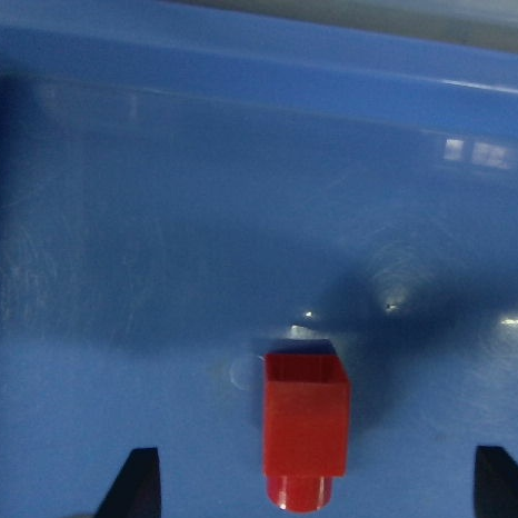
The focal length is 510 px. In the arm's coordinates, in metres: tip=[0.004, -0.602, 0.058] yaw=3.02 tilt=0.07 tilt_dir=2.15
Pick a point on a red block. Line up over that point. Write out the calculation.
Red block: at (307, 388)
Where the gripper would land: (309, 410)
Offset right in the picture ≈ -0.001 m
Offset up in the picture ≈ 0.009 m
Picture right, in the arm's axes = (cos(yaw), sin(yaw)) = (cos(3.02), sin(3.02)) = (-0.993, 0.121)
Picture up, in the arm's axes = (-sin(yaw), cos(yaw)) = (-0.121, -0.993)
Move = offset right × picture right + offset up × picture up = -0.001 × (-0.993, 0.121) + 0.009 × (-0.121, -0.993) = (0.000, -0.009) m
Goal = tip + move = (0.004, -0.602) + (0.000, -0.009) = (0.004, -0.611) m
Distance to move = √(0.000² + (-0.009)²) = 0.009 m
Already lined up (within 0.02 m)? 0.009 < 0.02, so yes
